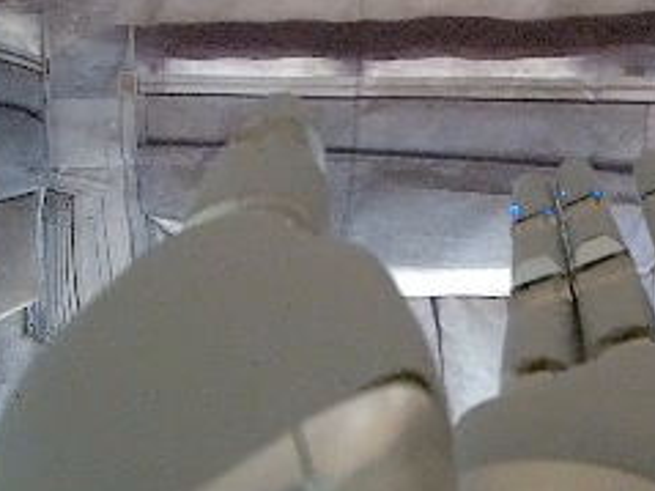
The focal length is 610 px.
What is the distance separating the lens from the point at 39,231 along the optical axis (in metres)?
0.929

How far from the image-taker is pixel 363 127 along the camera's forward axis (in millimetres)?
589

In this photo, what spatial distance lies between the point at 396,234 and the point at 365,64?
0.499ft

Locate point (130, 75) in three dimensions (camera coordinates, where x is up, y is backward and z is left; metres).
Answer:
(0.178, -0.773, 0.205)

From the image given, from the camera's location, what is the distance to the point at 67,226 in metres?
0.880

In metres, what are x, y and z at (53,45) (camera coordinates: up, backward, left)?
(0.232, -0.883, 0.318)

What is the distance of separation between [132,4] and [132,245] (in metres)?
0.251

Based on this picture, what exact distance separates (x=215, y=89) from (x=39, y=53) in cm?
32.4

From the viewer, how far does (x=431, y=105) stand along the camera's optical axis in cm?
54.0

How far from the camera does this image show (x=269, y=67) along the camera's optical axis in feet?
2.146

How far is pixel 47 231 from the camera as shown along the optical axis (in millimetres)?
914

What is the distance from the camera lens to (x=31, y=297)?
37.36 inches

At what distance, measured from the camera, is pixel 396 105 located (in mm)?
565

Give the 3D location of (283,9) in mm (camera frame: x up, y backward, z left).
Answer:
(216, -636, 38)

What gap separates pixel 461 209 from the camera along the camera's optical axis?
20.46 inches

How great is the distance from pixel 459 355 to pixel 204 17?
0.416m
